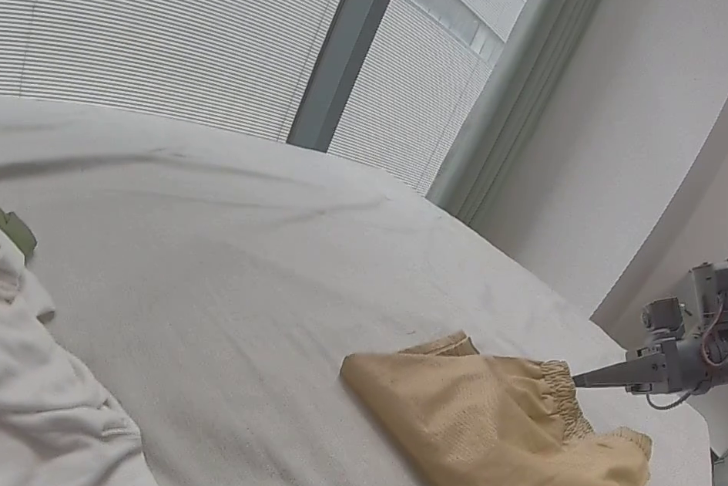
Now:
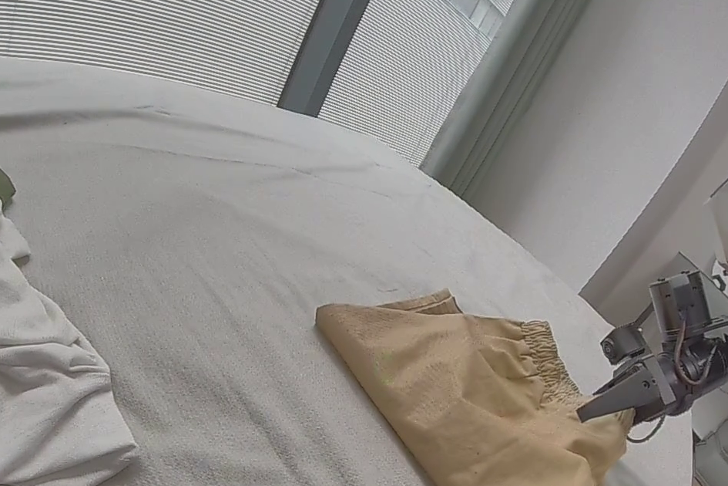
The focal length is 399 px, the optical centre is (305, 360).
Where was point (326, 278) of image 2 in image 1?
[346, 326]
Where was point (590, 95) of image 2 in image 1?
[593, 117]
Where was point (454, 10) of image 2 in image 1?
[454, 38]
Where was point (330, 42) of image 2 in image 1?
[337, 76]
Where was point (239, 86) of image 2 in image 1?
[247, 120]
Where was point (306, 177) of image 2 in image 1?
[321, 216]
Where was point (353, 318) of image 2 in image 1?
[379, 366]
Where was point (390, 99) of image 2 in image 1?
[397, 131]
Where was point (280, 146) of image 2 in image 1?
[293, 186]
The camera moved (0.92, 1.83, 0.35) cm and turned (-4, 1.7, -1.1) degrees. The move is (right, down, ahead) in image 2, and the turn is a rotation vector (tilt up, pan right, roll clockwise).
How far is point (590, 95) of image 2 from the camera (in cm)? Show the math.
Same point in image 1: (593, 117)
Lens distortion: too large to triangulate
Depth by eye ≈ 138.1 cm
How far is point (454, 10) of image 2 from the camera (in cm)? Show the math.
Same point in image 1: (454, 38)
Lens distortion: too large to triangulate
Depth by eye ≈ 119.6 cm
